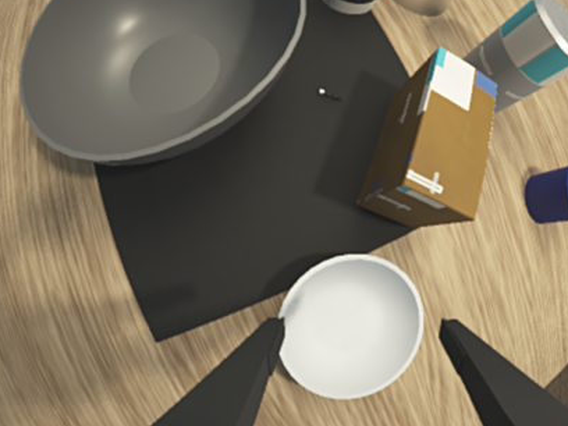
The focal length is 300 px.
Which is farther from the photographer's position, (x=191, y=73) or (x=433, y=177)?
(x=191, y=73)

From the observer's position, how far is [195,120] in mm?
206

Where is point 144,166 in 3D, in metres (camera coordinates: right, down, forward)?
(-0.105, -0.034, 0.208)

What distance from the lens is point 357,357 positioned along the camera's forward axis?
0.200 meters

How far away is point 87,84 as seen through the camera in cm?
18.8

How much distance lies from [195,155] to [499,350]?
0.317m

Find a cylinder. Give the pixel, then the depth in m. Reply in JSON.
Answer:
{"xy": [558, 195], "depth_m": 0.188}

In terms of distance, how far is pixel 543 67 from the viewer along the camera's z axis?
146mm

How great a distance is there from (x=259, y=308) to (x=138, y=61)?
217mm

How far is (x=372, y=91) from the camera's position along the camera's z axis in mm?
228

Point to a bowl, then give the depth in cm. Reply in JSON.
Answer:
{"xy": [351, 326], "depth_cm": 20.4}

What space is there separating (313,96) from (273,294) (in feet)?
0.495

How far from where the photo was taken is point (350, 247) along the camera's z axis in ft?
0.703

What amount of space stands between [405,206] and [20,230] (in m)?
0.306

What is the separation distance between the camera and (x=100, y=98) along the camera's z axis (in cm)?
19.6

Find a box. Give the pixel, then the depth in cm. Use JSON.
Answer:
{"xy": [433, 146], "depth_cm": 14.6}

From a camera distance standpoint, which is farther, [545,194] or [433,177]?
[545,194]

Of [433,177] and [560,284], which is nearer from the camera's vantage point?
[433,177]

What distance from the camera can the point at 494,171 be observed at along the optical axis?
9.17 inches

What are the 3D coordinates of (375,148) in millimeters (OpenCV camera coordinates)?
(70, -50, 223)

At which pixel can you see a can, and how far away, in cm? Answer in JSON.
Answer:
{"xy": [531, 50], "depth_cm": 14.4}
